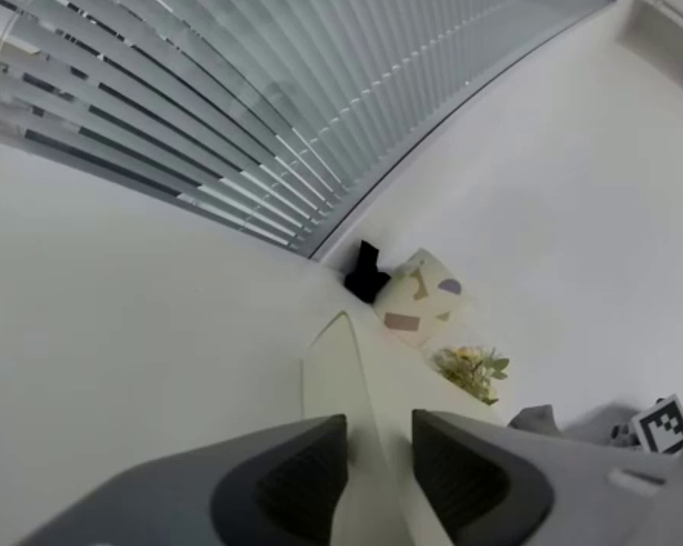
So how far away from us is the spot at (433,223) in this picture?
It's roughly 26.8 inches from the lens.
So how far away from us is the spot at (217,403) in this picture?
It's roughly 4.3 inches from the lens.
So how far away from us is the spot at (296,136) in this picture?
It's roughly 12.8 inches from the lens.
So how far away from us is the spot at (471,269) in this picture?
It's roughly 23.9 inches from the lens.
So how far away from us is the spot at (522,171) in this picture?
It's roughly 22.3 inches from the lens.
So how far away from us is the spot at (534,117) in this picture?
It's roughly 21.7 inches from the lens.
